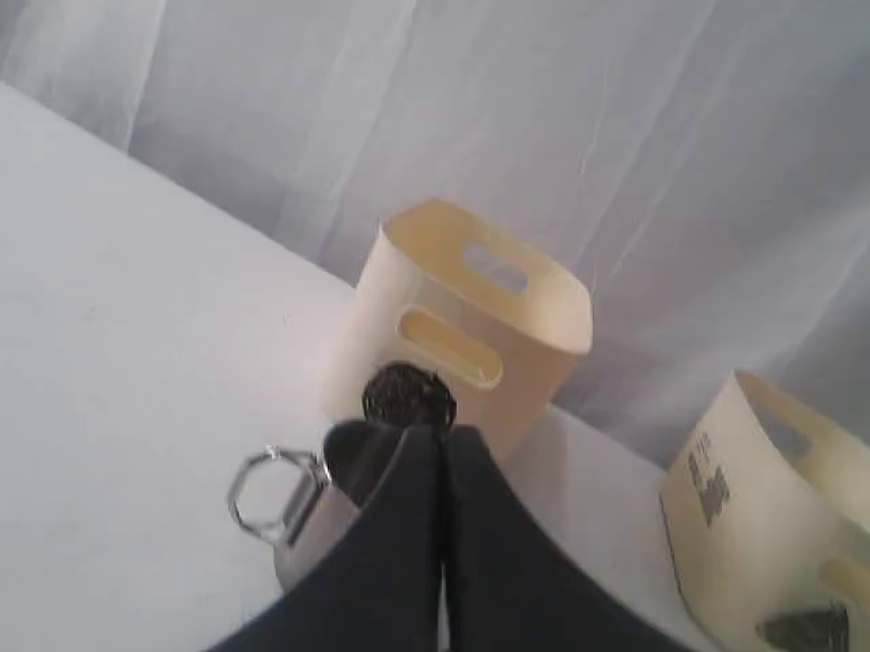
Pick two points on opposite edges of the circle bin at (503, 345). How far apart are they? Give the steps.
Actual span ≈ 16.4 cm
Opposite edges: (354, 297), (568, 373)
Span in pixels = √((568 − 354)² + (373 − 297)²) = 227 px
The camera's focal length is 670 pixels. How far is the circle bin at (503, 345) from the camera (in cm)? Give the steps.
Depth = focal length × actual span ÷ span in pixels = 670 × 16.4 ÷ 227 = 48.4 cm
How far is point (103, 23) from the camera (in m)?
0.810
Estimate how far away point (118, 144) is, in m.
0.842
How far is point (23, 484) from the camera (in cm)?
33.3
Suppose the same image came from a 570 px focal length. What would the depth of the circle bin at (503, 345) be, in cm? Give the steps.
Depth = focal length × actual span ÷ span in pixels = 570 × 16.4 ÷ 227 = 41.2 cm
